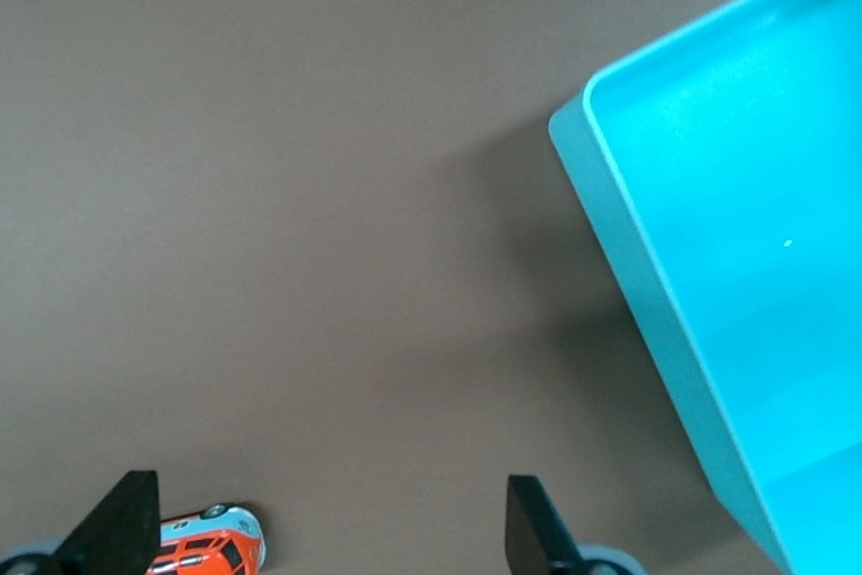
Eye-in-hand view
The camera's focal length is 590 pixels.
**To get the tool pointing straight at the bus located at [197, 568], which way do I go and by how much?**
Left: 99 millimetres / down: 148 millimetres.

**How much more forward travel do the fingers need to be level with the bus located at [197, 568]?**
189 millimetres.

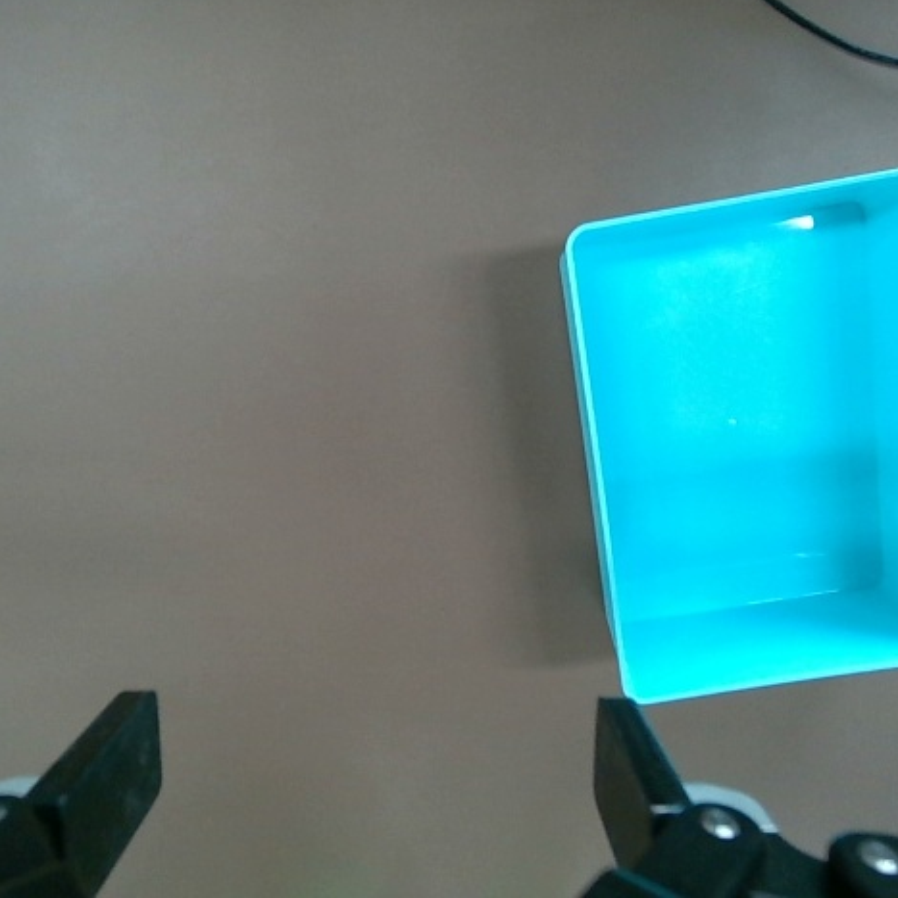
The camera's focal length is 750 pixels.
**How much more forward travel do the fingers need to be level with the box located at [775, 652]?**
345 millimetres.

